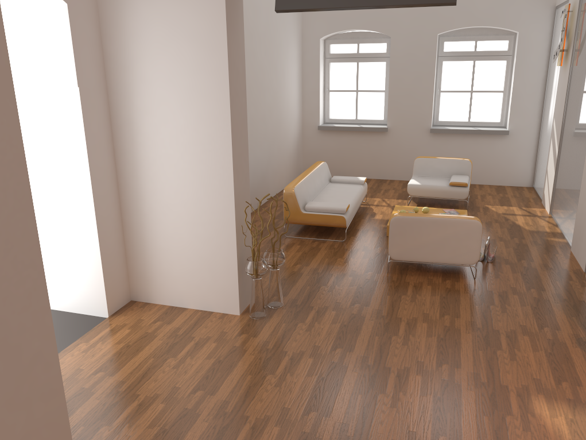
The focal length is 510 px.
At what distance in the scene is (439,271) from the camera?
5.47 m

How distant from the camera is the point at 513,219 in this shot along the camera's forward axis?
7259mm

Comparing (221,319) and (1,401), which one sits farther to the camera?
(221,319)

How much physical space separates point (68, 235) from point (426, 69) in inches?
273

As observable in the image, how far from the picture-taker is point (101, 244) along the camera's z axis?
438 centimetres

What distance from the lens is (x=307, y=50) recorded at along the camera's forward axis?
377 inches

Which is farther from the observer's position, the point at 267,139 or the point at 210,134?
the point at 267,139

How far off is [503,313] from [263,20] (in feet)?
17.8

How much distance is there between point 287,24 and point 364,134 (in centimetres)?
246

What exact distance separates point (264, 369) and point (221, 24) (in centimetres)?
260

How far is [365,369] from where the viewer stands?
3726 mm

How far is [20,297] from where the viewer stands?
215cm

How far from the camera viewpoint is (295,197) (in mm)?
6408

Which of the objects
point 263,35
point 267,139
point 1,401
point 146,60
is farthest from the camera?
point 267,139

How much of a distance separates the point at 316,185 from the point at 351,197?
556 millimetres

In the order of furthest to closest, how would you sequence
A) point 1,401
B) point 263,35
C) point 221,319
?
point 263,35 → point 221,319 → point 1,401

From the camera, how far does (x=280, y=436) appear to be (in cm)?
307

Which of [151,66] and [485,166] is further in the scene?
[485,166]

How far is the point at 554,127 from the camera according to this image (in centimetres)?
754

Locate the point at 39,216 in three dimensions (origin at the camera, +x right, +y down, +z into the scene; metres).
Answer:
(-2.22, -0.03, 4.46)

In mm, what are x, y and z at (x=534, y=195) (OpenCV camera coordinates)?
(4048, -409, 8524)

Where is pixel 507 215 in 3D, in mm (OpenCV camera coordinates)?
(3124, -63, 7424)

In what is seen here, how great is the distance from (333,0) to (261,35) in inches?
153
